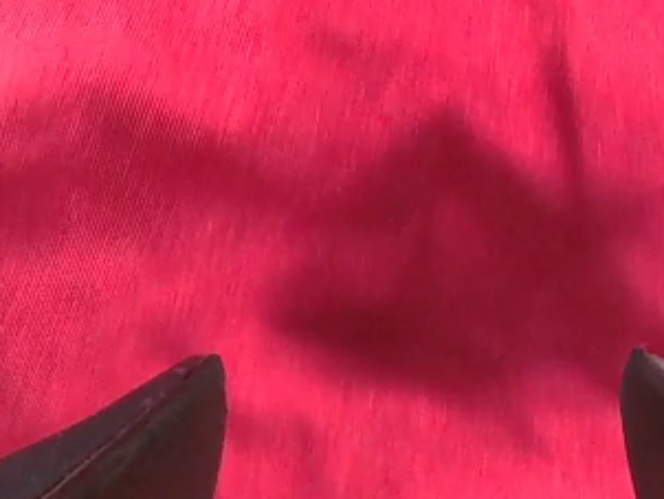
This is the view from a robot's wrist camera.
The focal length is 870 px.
depth from camera for point <425, 214>
Roughly is fine. Reply in plain English.

Roughly 6 in.

What's the z-distance of point <487, 258> from the camera? Roughly is fine. Reply in plain English.

6 in from the camera.

depth from camera for point <519, 38>
Roughly is fine. Reply in plain English.

5 in.

Camera-to-point <135, 174> range? Roughly is fine. Reply in plain English.

That's 6 in.

Range to point <410, 14>? Roughly is fine. Reply in plain English.

Looks like 5 in.

Using depth, how far is point <410, 14> from point <487, 258>? Roughly is fine. Reply in plain English.

The distance is about 2 in.

